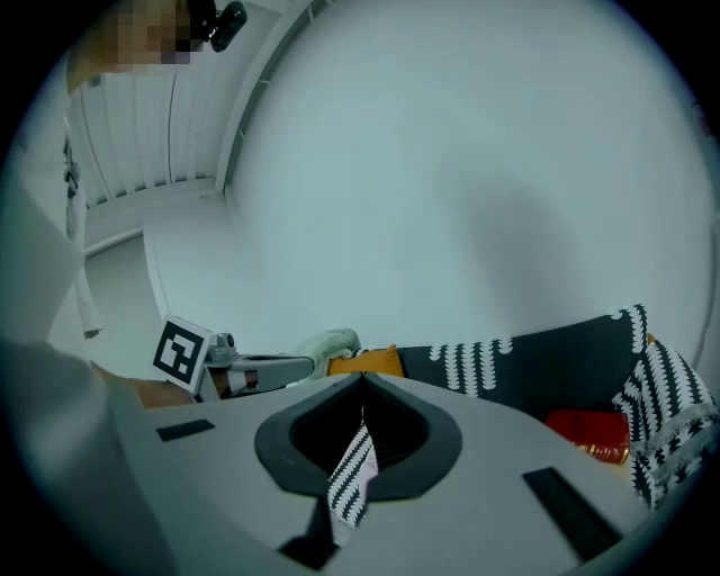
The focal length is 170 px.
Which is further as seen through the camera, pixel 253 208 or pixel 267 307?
pixel 267 307

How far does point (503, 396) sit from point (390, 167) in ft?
2.979

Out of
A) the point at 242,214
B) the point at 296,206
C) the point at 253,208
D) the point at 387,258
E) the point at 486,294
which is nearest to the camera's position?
the point at 486,294

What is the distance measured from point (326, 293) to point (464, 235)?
75.5 centimetres

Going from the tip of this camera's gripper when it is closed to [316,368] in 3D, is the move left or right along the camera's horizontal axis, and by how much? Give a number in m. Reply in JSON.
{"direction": "left", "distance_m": 0.211}

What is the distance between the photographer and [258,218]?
1251 mm

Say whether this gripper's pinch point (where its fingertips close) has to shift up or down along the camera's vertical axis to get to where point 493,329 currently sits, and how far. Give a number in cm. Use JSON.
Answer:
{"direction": "down", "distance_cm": 8.7}

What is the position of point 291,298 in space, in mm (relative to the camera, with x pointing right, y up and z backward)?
(-541, -80, -1267)

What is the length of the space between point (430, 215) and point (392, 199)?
0.156 meters

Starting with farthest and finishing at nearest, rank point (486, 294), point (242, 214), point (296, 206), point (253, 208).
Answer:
point (242, 214) > point (253, 208) > point (296, 206) > point (486, 294)

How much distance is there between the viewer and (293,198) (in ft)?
2.995

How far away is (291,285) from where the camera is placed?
120.5cm

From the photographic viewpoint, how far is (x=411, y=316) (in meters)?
0.691

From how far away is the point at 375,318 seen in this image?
82.0 centimetres

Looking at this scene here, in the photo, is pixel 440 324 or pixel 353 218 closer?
pixel 440 324

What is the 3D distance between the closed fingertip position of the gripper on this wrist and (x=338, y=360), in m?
0.806

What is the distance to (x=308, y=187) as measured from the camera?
2.658 feet

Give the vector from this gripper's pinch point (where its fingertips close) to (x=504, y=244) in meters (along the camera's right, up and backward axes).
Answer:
(0.425, 0.181, -0.296)

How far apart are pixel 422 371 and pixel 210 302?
1880 millimetres

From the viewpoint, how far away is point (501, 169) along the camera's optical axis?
33.5 centimetres

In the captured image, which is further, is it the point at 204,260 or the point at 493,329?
the point at 204,260

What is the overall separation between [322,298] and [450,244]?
0.772 meters

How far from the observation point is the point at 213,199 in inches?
58.51

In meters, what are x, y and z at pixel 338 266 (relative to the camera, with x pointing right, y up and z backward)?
(-0.119, 0.113, -0.853)

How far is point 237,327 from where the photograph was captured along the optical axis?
57.43 inches

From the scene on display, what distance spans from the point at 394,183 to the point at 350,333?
787mm

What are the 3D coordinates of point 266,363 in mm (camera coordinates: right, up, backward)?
(-113, -90, -177)
